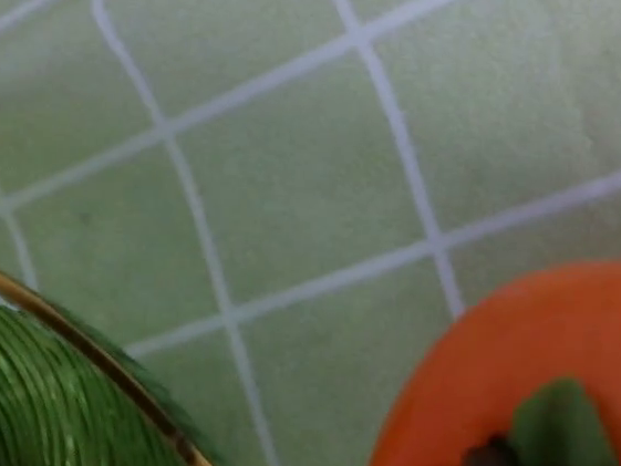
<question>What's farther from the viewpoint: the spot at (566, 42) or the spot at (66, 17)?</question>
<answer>the spot at (66, 17)</answer>
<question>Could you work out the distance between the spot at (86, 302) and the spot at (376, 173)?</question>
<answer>7.7 cm</answer>
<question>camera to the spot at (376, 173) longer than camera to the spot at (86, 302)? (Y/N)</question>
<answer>N</answer>
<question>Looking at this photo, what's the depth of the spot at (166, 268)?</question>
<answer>21.4 cm</answer>
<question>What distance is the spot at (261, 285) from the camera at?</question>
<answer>20.2 cm</answer>
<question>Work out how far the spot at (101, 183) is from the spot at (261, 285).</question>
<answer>4.5 cm</answer>
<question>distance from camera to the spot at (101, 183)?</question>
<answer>22.2 cm</answer>
